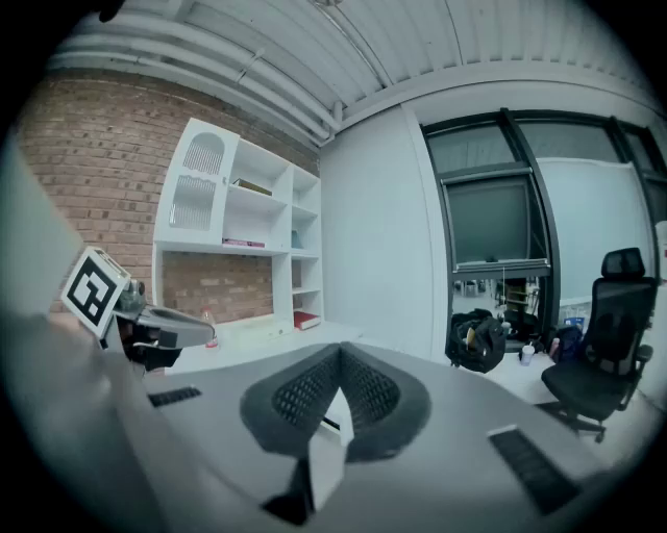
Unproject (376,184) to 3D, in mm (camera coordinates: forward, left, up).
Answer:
(1291, -351, 719)

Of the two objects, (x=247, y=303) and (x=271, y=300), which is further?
(x=271, y=300)

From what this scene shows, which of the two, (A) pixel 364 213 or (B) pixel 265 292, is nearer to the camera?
(B) pixel 265 292

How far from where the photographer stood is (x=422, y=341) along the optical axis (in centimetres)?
103.1

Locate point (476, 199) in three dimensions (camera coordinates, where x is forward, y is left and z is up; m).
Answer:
(1.073, -1.245, 0.591)

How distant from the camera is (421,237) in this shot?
1.07 m

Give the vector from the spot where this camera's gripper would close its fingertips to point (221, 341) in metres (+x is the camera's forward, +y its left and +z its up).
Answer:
(0.611, 0.642, -0.377)

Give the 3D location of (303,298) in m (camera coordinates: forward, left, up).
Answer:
(1.303, 0.283, -0.279)

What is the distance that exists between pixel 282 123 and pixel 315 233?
1.25m

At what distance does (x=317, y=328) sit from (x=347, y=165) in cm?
157.3

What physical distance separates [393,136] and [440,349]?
1831 mm

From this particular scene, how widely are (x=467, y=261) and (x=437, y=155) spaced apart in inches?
44.99

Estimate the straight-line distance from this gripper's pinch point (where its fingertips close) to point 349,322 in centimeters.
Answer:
142.5

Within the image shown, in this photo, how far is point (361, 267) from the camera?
1.38 metres

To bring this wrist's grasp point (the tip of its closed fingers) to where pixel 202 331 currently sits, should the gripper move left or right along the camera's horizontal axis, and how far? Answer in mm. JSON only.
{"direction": "left", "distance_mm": 175}

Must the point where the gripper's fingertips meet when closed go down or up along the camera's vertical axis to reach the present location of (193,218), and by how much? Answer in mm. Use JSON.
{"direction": "up", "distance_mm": 300}

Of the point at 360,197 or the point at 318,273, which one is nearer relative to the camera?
the point at 318,273

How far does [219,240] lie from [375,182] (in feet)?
4.19

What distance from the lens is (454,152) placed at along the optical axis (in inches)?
46.80

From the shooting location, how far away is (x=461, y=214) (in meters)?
1.16

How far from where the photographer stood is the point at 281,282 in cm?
103.2

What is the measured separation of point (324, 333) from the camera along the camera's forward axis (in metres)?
0.92

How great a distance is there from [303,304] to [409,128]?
6.025ft

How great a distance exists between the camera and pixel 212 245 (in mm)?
628

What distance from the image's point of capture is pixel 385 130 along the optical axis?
1.23 metres
